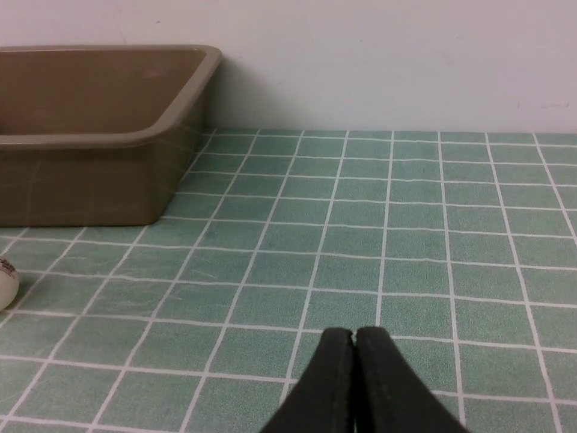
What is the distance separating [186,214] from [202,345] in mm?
158

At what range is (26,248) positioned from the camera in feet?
1.464

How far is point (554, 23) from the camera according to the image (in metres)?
0.505

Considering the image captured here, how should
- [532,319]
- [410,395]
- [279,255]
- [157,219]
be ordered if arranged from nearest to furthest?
[410,395]
[532,319]
[279,255]
[157,219]

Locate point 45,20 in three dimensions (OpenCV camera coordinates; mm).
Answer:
(-248, -201, 589)

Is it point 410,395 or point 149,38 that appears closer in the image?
point 410,395

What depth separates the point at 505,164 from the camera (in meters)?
0.514

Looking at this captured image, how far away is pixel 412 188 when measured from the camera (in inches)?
19.18

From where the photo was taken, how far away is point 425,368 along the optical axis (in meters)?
0.314

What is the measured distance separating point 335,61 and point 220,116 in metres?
0.145

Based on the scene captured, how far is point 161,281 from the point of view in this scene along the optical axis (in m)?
0.399

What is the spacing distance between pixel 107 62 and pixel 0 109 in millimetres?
127

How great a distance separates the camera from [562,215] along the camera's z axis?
1.432 ft

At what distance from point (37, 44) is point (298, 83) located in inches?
10.92

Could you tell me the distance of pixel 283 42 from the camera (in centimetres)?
56.1

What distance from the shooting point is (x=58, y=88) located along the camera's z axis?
1.909 ft

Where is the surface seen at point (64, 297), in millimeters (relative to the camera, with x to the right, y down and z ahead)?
(-155, 56, 394)

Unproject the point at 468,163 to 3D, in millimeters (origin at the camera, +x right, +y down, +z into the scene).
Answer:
(176, -52, 521)

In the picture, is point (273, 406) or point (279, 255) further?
point (279, 255)

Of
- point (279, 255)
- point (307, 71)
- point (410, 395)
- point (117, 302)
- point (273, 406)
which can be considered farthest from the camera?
point (307, 71)

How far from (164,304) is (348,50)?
322 mm

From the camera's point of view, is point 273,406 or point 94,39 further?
point 94,39

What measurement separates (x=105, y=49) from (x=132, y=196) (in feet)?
0.671
